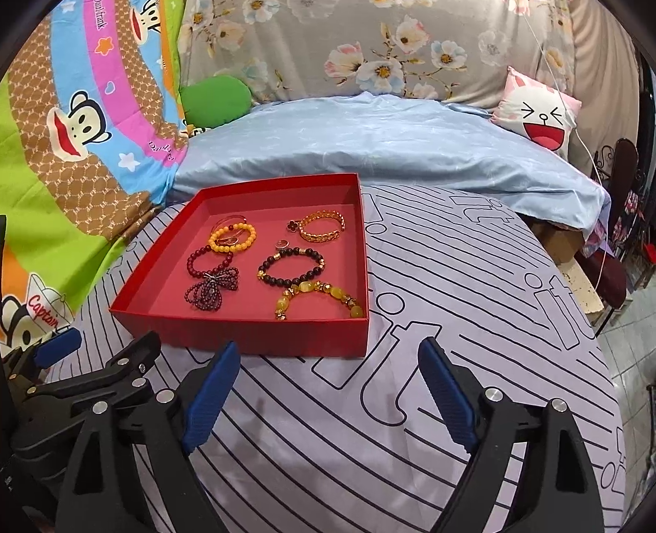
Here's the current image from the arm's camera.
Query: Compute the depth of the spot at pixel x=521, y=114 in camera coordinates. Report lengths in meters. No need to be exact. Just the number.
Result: 0.67
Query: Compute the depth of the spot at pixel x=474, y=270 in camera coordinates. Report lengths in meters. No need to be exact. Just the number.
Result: 0.24
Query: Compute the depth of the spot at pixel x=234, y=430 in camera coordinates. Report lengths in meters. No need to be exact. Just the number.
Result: 0.15
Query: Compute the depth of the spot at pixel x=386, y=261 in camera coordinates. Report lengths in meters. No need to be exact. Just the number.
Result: 0.26
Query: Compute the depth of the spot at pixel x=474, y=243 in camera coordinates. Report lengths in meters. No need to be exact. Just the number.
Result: 0.28
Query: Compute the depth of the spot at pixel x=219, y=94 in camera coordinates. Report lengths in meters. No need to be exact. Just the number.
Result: 0.86
